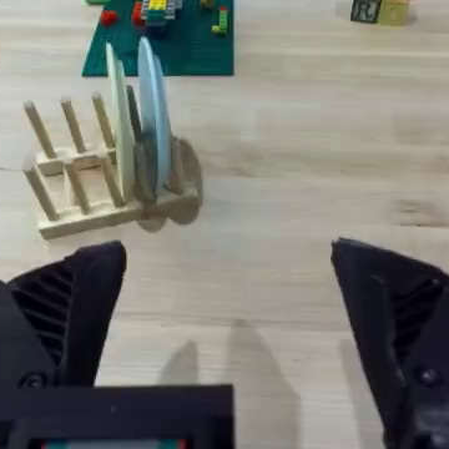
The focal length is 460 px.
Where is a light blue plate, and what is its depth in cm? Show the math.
Pixel: (155, 124)
Opposite edges: (145, 37), (163, 187)
Size in the image = sqrt((163 - 145)**2 + (187 - 37)**2) = 151 px
Real size ~ 10.3 cm
Depth = focal length * real size / size in the image = 460 * 10.3 / 151 = 31.4 cm
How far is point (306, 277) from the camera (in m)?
0.337
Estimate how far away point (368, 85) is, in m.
0.464
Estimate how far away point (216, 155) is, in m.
0.411
